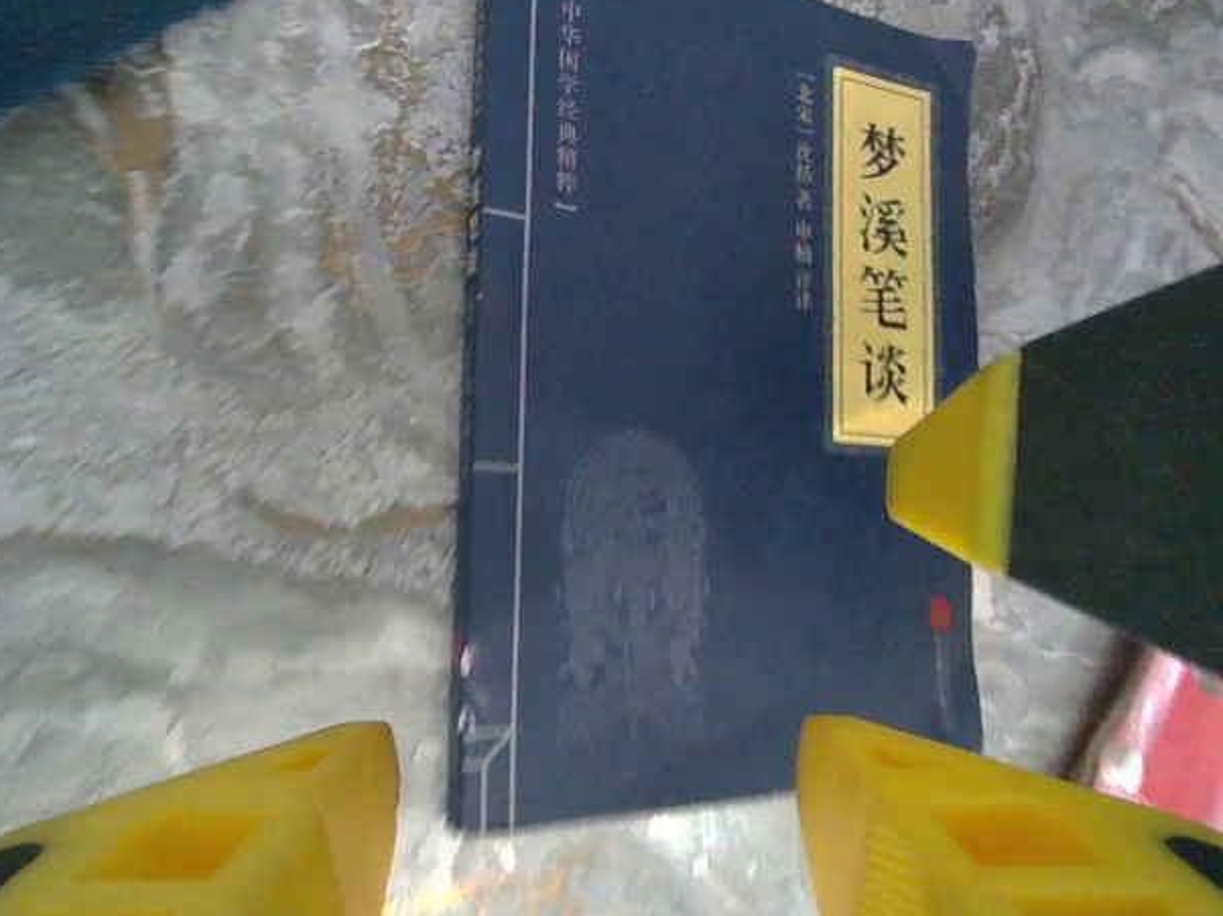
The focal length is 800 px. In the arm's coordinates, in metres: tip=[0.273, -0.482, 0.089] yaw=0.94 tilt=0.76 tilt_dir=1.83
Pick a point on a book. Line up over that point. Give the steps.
Book: at (707, 443)
Spot straight below the gripper: (401, 679)
Error right in the image: about 0.057 m
Error up in the image: about 0.046 m
Image right, in the arm's axes = (cos(yaw), sin(yaw)) = (cos(0.94), sin(0.94)) = (0.590, 0.808)
Image up, in the arm's axes = (-sin(yaw), cos(yaw)) = (-0.808, 0.590)
Move = error right * image right + error up * image up = 0.057 * (0.590, 0.808) + 0.046 * (-0.808, 0.590) = (-0.004, 0.073) m
New position = tip + move = (0.273, -0.482) + (-0.004, 0.073) = (0.269, -0.409) m
Length of the move = sqrt((-0.004)^2 + 0.073^2) = 0.073 m
Lined up already (within 0.02 m)? 0.073 >= 0.02, so no
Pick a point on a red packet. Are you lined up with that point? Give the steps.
Red packet: at (1169, 724)
Spot straight below the gripper: (401, 679)
Error right in the image: about 0.225 m
Error up in the image: about -0.028 m
Image right, in the arm's axes = (cos(yaw), sin(yaw)) = (cos(0.94), sin(0.94)) = (0.590, 0.808)
Image up, in the arm's axes = (-sin(yaw), cos(yaw)) = (-0.808, 0.590)
Move = error right * image right + error up * image up = 0.225 * (0.590, 0.808) + (-0.028) * (-0.808, 0.590) = (0.155, 0.165) m
New position = tip + move = (0.273, -0.482) + (0.155, 0.165) = (0.428, -0.317) m
Length of the move = sqrt(0.155^2 + 0.165^2) = 0.226 m
Lined up (within 0.02 m)? 0.226 >= 0.02, so no
